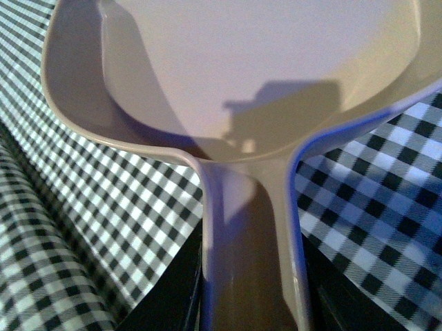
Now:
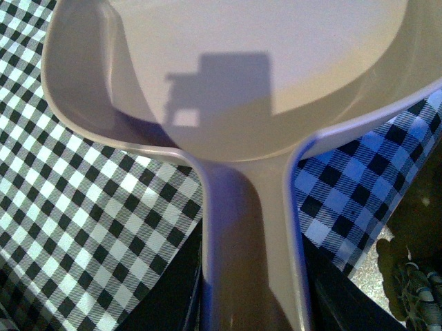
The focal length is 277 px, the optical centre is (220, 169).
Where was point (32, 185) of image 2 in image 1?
[135, 221]
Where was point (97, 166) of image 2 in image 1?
[188, 207]
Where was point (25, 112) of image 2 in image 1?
[132, 160]
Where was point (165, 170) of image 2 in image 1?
hidden
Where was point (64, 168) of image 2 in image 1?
[162, 208]
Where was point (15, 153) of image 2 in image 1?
[123, 193]
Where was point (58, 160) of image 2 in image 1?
[157, 200]
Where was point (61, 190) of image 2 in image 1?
[159, 226]
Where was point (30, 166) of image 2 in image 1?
[134, 204]
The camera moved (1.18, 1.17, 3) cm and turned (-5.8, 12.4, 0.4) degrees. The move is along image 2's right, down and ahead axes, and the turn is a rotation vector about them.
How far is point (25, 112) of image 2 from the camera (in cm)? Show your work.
Same point in image 1: (132, 160)
Lens distortion: small
Without the rotation = (132, 160) rotated by (5.8, -12.4, -0.4) degrees = (59, 130)
Shift in x = 59 - 25 = 34 px
Pixels from centre = 59 - 220 = -161 px
Depth = (focal length * move right - pixels from centre * move ahead) / shift = (277 * 1.18 - (-161) * 3) / 34 = (326.86 - (-483)) / 34 = 809.86 / 34 = 23.8 cm
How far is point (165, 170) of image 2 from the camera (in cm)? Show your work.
Same point in image 1: hidden, so can't triangulate
Depth ~ 18.3 cm
